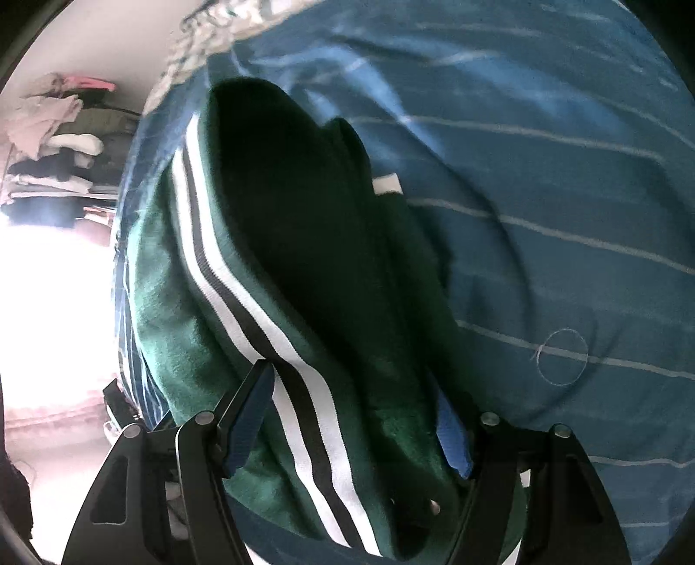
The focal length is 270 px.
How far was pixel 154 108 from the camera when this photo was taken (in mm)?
423

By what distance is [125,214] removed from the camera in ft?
1.53

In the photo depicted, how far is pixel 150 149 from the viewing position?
0.41 meters

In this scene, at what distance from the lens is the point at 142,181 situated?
1.371 feet

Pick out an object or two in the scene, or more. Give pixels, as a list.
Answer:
- dark green garment (304,261)
- blue striped bedspread (565,174)

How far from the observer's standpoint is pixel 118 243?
1.624ft

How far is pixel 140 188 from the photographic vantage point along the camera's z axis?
0.42 metres

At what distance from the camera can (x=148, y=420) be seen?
0.43 metres
